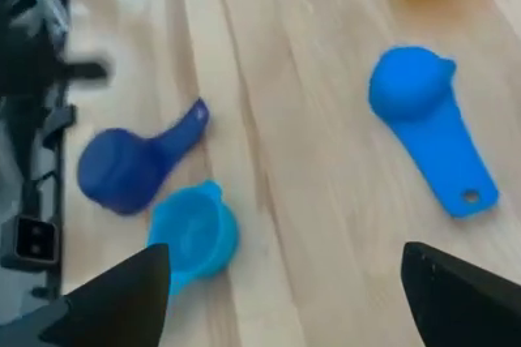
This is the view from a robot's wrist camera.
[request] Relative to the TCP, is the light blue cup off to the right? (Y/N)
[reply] N.
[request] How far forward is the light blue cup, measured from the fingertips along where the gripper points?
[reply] 19.4 cm.
